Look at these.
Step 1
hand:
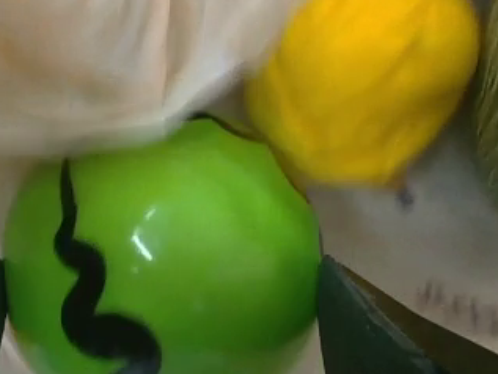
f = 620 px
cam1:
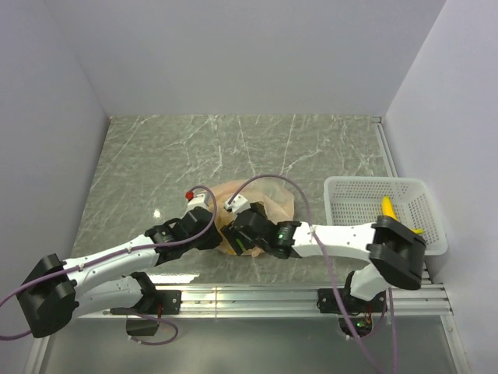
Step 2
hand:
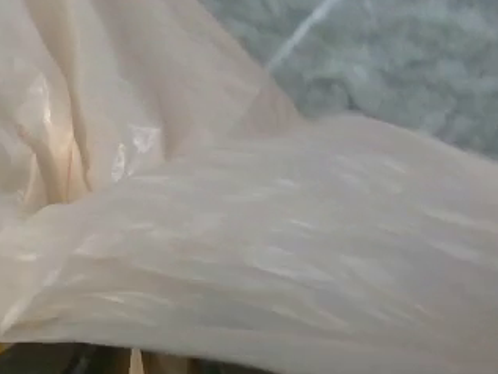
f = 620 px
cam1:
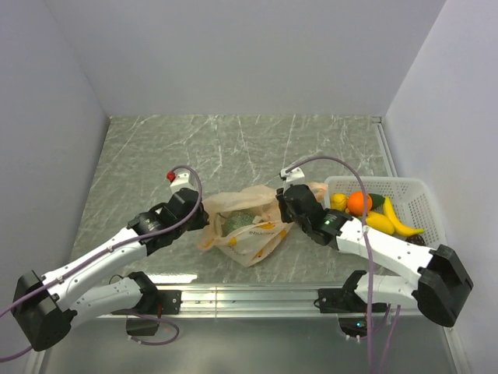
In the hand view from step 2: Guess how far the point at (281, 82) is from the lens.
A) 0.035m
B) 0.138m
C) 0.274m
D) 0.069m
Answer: C)
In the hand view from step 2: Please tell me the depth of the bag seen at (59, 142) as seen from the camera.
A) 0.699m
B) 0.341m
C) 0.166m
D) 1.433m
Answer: C)
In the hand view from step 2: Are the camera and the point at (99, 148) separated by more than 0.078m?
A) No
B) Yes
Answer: B)
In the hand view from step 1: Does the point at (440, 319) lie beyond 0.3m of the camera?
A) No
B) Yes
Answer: A)
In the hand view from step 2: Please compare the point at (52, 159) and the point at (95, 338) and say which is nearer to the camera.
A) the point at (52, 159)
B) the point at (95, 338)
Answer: B)
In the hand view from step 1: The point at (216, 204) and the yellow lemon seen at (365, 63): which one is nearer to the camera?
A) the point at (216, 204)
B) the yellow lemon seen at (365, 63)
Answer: A)
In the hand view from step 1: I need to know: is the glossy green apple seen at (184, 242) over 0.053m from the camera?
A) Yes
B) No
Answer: A)
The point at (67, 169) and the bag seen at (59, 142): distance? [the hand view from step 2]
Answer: 0.008m.
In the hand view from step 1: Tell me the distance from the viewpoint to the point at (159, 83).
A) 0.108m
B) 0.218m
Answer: A)
